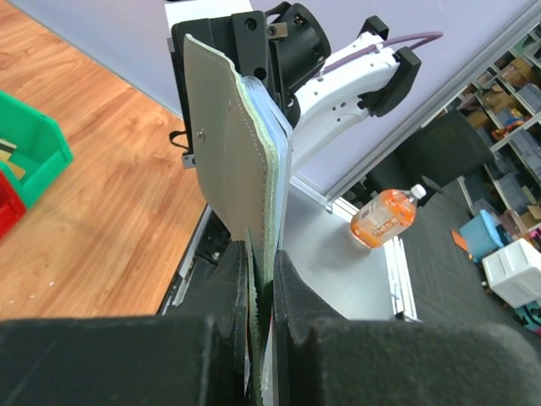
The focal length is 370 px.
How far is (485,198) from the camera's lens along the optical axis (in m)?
4.739

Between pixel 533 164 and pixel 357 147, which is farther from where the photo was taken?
pixel 533 164

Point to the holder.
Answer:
[226, 161]

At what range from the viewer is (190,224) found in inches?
25.67

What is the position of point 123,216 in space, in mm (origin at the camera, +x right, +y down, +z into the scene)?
(-235, 22, 578)

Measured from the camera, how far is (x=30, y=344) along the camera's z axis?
32 millimetres

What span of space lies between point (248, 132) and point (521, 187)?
207.38 inches

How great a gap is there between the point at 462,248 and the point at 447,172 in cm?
173.9

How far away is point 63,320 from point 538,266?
3961 millimetres

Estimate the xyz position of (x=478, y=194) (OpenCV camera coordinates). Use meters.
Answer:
(2.748, -0.105, 4.827)

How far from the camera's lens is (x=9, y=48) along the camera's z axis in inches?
25.55

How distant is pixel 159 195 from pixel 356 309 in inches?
18.71

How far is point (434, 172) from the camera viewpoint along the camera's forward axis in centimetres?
254.1

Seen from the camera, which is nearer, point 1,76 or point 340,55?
point 340,55

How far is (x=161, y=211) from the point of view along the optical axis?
631 millimetres

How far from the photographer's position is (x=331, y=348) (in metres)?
0.033

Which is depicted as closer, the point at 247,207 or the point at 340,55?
the point at 247,207

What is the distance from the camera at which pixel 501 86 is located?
5.625 meters
